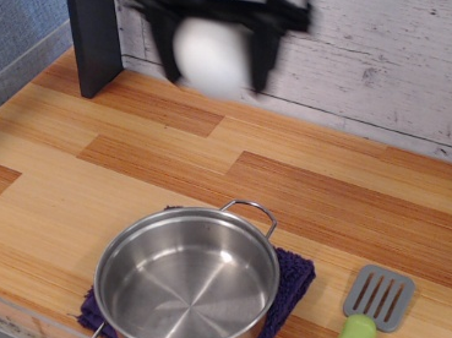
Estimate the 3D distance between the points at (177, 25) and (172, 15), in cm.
1.0
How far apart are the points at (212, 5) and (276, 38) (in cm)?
3.8
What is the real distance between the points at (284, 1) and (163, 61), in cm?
7.5
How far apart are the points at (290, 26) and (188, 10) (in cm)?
5.5
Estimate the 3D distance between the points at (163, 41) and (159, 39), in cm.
0.2
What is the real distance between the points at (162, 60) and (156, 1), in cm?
3.6
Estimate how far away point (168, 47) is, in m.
0.40
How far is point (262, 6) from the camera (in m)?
0.37
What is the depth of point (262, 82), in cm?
39.4
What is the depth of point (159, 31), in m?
0.39
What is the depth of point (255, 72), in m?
0.39
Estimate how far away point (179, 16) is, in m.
0.39
